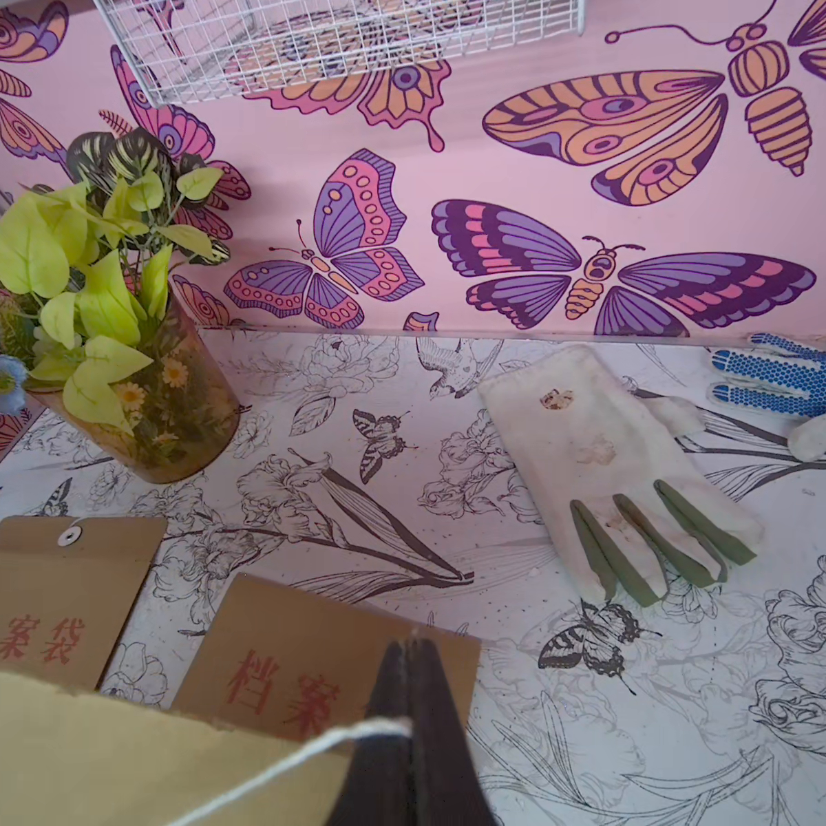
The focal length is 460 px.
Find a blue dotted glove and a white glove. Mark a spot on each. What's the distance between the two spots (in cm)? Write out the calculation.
Blue dotted glove: pixel (793, 380), depth ≈ 43.1 cm
White glove: pixel (623, 497), depth ≈ 40.5 cm
Gap across the image ≈ 19.6 cm
Depth gap = 43.1 - 40.5 = 2.6 cm
Total distance = √(gap across the image² + depth gap²) = √(19.6² + 2.6²) = 19.8 cm
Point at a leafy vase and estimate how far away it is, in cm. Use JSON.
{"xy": [179, 400], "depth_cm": 48.8}
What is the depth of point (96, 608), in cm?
45.6
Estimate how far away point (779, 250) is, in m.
0.44
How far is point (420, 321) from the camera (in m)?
0.62
